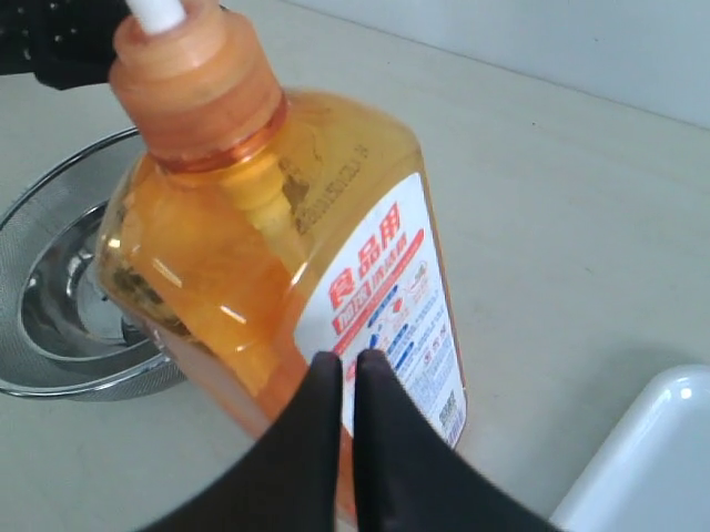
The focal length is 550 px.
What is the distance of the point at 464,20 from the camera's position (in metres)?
0.473

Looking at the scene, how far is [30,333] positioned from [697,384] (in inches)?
13.81

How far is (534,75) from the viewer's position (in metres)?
0.459

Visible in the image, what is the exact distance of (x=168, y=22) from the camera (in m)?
0.116

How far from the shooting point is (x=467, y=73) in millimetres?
490

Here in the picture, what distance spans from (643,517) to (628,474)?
1.8cm

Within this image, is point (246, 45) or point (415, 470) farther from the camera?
point (246, 45)

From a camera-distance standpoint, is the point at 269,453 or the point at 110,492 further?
the point at 110,492

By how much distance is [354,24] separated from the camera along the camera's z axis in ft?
1.950

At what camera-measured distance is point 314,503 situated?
0.064m

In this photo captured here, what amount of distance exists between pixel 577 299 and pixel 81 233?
0.320 metres

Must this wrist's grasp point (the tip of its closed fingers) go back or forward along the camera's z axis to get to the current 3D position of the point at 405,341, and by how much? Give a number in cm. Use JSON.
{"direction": "forward", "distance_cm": 6.2}

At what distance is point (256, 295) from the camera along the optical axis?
131mm

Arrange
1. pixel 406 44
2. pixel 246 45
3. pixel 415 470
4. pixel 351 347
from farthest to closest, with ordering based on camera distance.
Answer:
pixel 406 44 > pixel 351 347 > pixel 246 45 > pixel 415 470

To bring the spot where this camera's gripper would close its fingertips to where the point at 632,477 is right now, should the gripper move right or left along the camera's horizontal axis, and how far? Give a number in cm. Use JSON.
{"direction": "right", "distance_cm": 12.8}

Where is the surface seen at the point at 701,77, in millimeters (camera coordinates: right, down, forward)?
(223, -106, 353)

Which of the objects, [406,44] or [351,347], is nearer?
[351,347]

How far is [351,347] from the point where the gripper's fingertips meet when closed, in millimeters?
36

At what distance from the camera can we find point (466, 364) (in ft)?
1.017

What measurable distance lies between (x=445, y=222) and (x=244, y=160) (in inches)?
10.62

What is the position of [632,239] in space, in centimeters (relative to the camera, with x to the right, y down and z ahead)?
(17.1, -0.1, 33.8)

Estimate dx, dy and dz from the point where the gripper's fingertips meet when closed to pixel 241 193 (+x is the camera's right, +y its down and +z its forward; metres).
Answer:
(-0.026, -0.044, 0.010)

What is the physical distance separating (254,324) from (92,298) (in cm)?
26.6

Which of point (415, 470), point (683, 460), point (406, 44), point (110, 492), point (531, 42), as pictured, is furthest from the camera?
point (406, 44)

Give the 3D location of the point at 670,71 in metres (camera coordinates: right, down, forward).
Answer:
(0.211, -0.114, 0.367)

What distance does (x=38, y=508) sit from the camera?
1.013 ft
